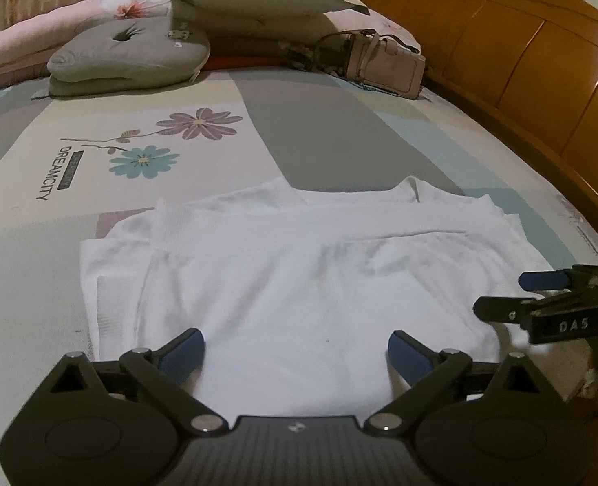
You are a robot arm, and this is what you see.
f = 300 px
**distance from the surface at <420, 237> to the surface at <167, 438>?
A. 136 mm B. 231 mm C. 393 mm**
B.

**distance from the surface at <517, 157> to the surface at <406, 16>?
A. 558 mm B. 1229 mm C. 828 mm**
C.

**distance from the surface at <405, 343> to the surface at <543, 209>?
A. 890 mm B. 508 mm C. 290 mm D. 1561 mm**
B.

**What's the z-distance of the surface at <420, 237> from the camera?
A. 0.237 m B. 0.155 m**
A.

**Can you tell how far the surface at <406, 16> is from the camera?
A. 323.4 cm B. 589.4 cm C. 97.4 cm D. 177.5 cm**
C.

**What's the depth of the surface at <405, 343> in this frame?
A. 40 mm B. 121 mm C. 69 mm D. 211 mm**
B.

